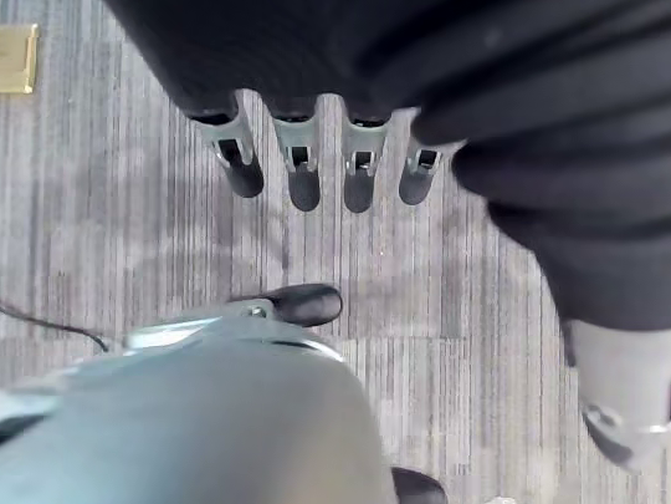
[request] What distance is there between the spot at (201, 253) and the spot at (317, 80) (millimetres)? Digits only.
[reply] 559
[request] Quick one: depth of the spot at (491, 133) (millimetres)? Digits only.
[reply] 66
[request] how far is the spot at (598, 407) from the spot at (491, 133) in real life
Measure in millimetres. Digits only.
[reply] 70
